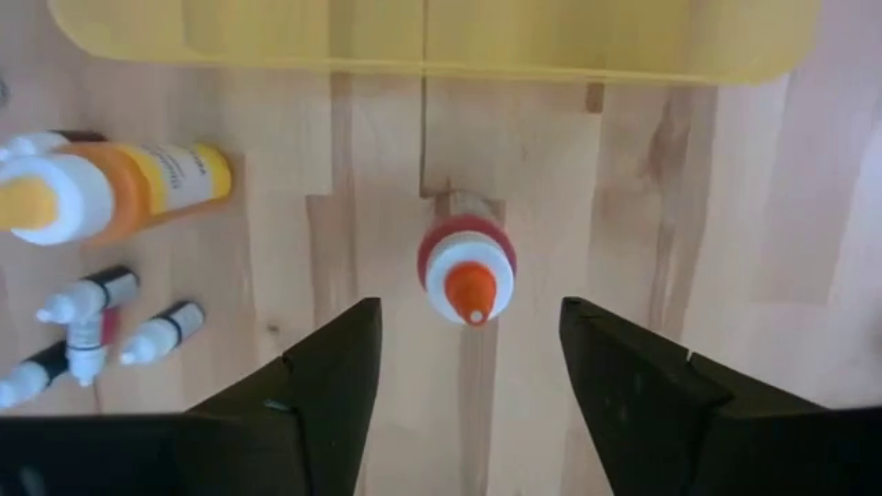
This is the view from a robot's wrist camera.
Suppose a robot must pull the orange bottle at (102, 190), not push it, so it lines up with the image centre. Which side of the orange bottle at (102, 190) should the gripper hold, left or right?
a: right b: left
a
If someone looks at this photo as it is, which side, right or left, should they search for the yellow bin at (656, 40)?
a: left b: right
b
Would a person facing the camera need to reach to their left to get the yellow bin at (656, 40)?
a: no b: yes
b
